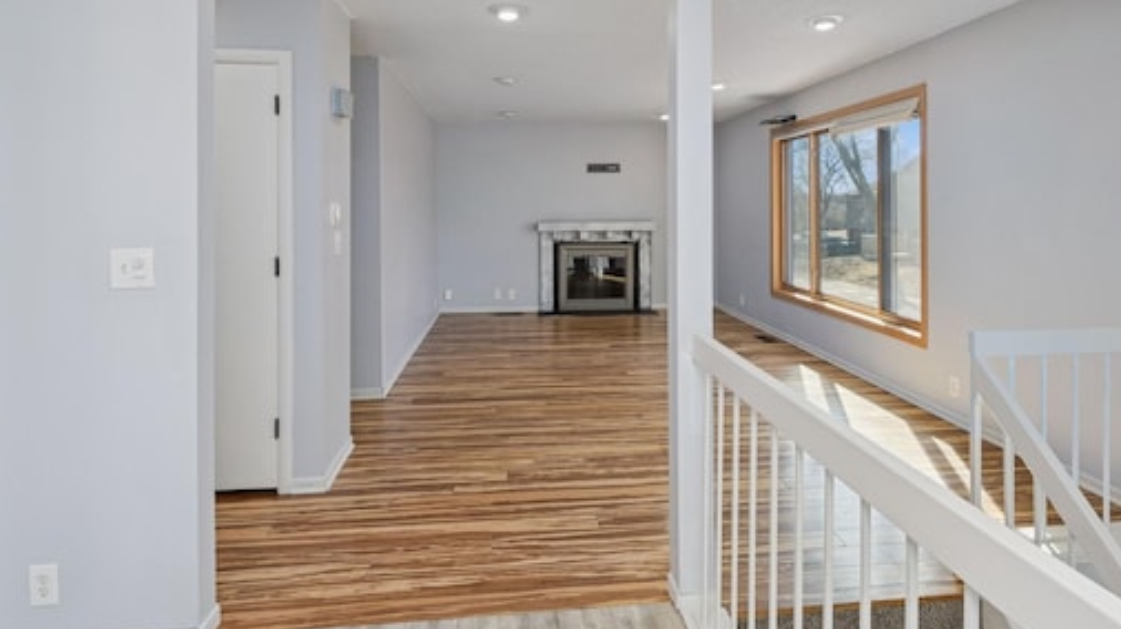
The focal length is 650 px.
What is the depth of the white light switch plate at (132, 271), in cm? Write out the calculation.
Edge pixels: (109, 268), (154, 268)
Physical size ≈ 13.2 cm
Apparent size = 154 - 109 = 45 px
Distance = focal length * physical size / apparent size = 650 * 13.2 / 45 = 190.7 cm
